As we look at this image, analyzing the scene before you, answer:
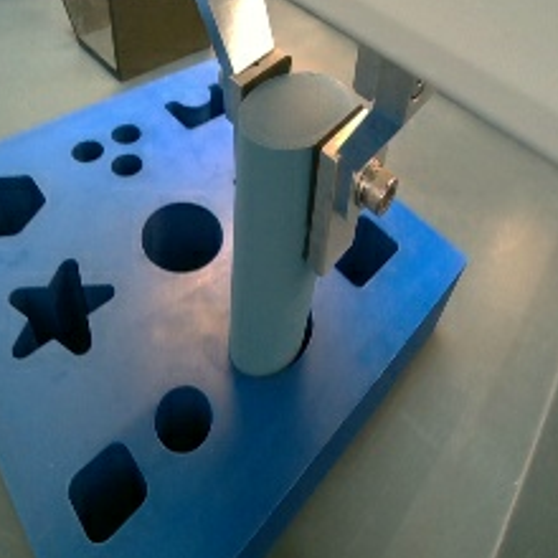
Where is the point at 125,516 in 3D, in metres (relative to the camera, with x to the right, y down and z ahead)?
(-0.069, 0.080, 0.172)

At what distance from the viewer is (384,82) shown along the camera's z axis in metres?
0.100

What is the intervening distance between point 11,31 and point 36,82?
9.2 cm

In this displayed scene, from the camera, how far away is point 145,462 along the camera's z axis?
0.478 ft

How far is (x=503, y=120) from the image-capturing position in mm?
68

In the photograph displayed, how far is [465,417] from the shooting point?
0.238 metres

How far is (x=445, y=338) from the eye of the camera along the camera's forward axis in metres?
0.268

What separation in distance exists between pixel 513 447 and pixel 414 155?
225 mm

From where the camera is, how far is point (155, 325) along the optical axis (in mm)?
179

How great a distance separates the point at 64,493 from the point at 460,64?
151 mm

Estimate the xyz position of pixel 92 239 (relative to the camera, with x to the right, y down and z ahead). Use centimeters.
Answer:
(-9.6, -1.5, 20.2)

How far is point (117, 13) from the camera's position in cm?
35.5

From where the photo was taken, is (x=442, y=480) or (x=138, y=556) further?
(x=442, y=480)

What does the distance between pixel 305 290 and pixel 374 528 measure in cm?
10.7

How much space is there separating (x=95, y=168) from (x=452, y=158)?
0.326m

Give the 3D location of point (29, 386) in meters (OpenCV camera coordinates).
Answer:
(-0.101, 0.033, 0.154)

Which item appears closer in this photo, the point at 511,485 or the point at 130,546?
the point at 130,546

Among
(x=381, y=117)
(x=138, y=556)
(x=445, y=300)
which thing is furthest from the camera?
(x=445, y=300)

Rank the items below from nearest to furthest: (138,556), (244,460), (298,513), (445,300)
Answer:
1. (138,556)
2. (244,460)
3. (298,513)
4. (445,300)

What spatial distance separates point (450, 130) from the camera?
0.426 meters

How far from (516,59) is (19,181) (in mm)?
244

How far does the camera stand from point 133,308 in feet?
0.600

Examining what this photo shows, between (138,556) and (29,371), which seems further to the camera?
(29,371)
